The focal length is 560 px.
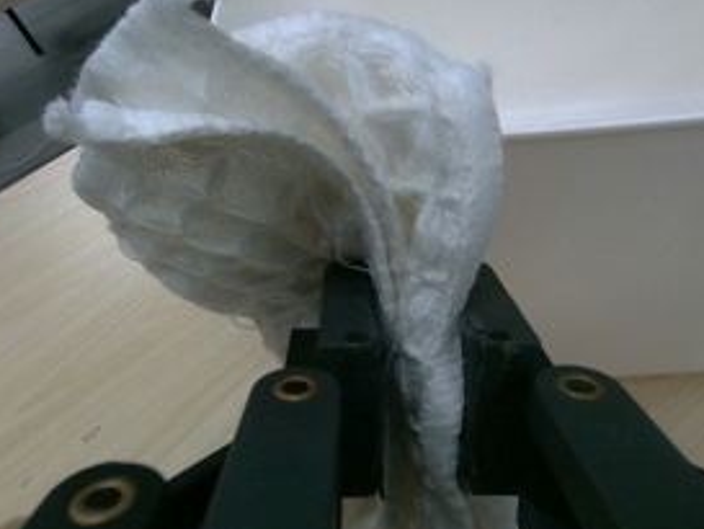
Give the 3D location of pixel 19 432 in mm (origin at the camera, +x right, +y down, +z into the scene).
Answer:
(-157, 79, 264)

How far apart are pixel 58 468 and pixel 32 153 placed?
1.457 meters

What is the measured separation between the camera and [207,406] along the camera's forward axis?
255mm

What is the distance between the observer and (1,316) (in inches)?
12.21

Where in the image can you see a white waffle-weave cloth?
(287, 207)

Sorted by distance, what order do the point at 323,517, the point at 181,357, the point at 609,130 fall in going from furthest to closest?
the point at 181,357, the point at 609,130, the point at 323,517

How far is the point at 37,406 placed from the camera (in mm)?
271

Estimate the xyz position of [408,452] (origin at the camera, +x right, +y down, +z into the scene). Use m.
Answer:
(0.009, 0.030, 0.089)

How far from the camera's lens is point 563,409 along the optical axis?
0.216 ft

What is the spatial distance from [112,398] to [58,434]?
0.028 meters

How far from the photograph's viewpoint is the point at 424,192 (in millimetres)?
84

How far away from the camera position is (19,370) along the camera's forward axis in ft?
0.938

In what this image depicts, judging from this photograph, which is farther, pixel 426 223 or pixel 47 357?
pixel 47 357

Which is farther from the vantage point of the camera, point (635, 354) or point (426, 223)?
point (635, 354)

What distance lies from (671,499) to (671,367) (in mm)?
196

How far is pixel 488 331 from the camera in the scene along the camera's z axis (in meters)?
0.080

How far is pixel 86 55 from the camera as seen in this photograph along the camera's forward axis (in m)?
1.724

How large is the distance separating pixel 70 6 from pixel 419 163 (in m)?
2.269
